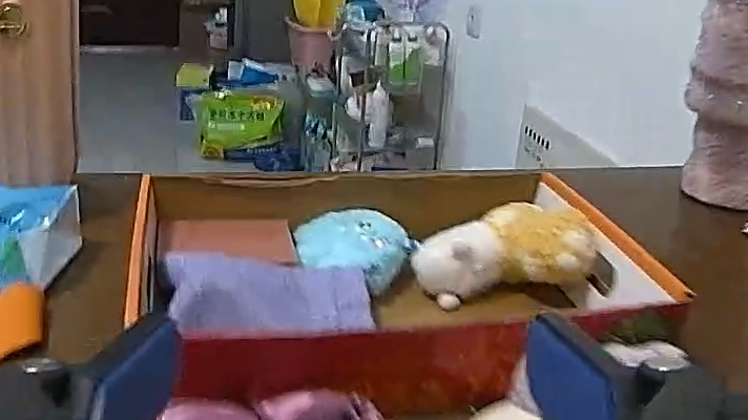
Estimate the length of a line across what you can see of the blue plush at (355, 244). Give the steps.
Actual size ≈ 8.3 cm
Edges: (304, 223), (403, 265)
Apparent size = √((403 - 304)² + (265 - 223)²) = 108 px
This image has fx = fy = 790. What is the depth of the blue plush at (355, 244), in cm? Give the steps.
Depth = focal length × actual size / apparent size = 790 × 8.3 / 108 = 60.7 cm
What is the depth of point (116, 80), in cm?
405.4
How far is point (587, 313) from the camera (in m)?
0.42
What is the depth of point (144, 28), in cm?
479.9
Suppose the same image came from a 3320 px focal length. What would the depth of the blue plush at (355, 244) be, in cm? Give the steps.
Depth = focal length × actual size / apparent size = 3320 × 8.3 / 108 = 255.1 cm
